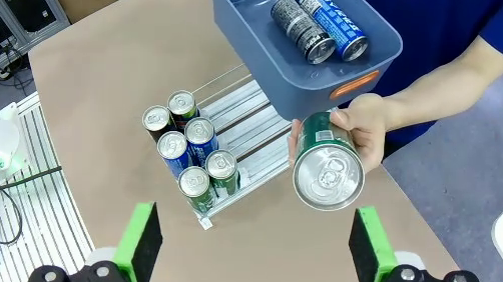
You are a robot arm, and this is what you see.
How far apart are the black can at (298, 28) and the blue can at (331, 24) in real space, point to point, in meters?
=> ~0.052 meters
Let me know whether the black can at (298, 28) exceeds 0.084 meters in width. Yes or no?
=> No
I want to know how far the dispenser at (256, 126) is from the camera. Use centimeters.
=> ~76.7 centimeters
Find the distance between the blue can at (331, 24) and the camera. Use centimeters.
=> ~53.1 centimeters
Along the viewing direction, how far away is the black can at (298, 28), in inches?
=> ~20.8 inches
